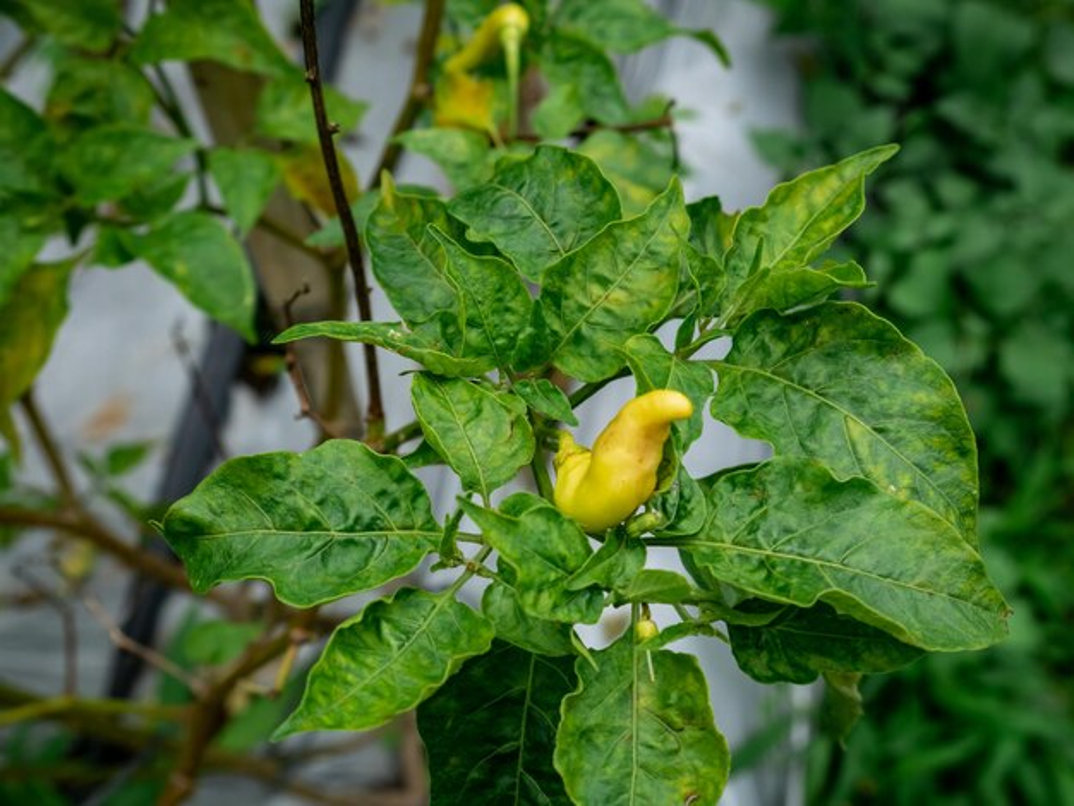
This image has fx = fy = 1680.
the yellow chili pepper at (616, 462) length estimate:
38 mm
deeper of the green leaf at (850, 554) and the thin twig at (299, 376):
the thin twig
